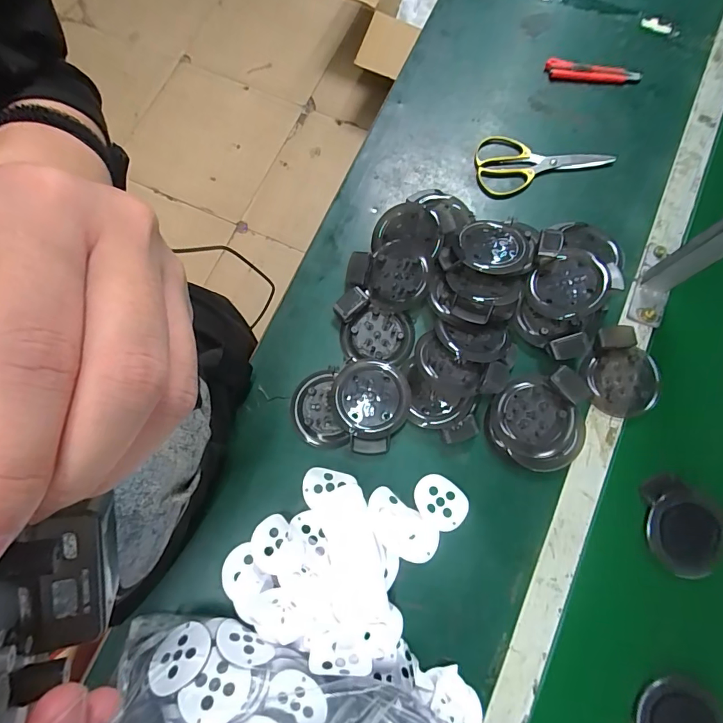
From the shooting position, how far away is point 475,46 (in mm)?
631

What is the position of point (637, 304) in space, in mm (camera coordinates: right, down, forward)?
(352, -73, 540)

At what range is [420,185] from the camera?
575mm

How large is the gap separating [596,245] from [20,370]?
0.574 meters

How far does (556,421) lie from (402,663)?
0.301m

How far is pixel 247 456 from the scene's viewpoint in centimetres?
50.4

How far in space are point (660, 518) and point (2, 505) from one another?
580mm

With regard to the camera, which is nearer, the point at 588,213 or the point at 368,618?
the point at 368,618

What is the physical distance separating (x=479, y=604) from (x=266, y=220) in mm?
1288

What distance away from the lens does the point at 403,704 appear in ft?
1.279

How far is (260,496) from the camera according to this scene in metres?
0.489

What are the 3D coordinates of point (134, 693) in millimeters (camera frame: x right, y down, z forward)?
(-213, 312, 397)

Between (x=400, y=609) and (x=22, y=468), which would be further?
(x=400, y=609)

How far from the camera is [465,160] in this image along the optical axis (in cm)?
58.1

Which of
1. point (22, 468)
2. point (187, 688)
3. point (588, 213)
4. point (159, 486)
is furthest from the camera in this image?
point (588, 213)

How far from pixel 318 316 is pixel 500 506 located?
0.312 metres

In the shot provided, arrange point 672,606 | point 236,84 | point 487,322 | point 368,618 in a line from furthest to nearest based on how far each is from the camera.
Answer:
point 236,84 → point 672,606 → point 487,322 → point 368,618

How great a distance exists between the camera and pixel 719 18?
25.29 inches

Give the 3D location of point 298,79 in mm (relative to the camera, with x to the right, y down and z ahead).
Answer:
(-223, -997, 1495)

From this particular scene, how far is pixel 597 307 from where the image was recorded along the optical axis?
18.86 inches

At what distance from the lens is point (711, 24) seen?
63.7 cm

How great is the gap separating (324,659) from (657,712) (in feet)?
1.118

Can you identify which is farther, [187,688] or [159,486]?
[187,688]
